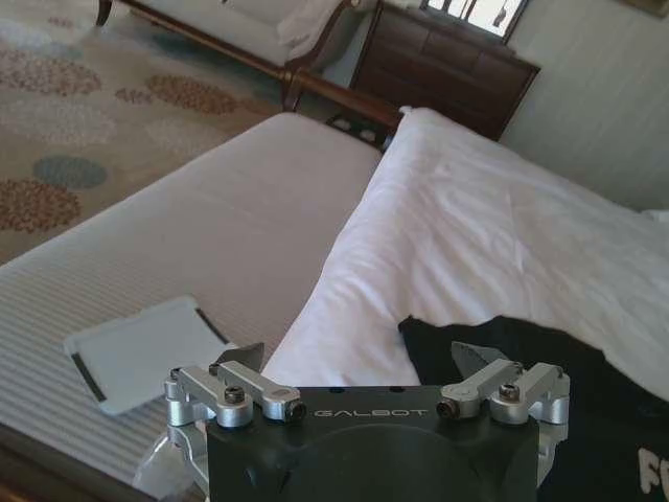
In this image, the depth of pixel x=511, y=268 is roughly 79.5 cm.
In this image, the depth of the shirt near x=585, y=407 is roughly 54.1 cm.
In this image, the depth of the flat white card near x=142, y=350 is roughly 57.6 cm.
In this image, the depth of pixel x=521, y=275 is roughly 78.2 cm.
In this image, the depth of pixel x=435, y=40 is roughly 274.5 cm.
In this image, the depth of pixel x=615, y=116 is roughly 309.3 cm.
Between pixel x=435, y=70 and pixel x=343, y=201, the more distant from the lens is pixel x=435, y=70.
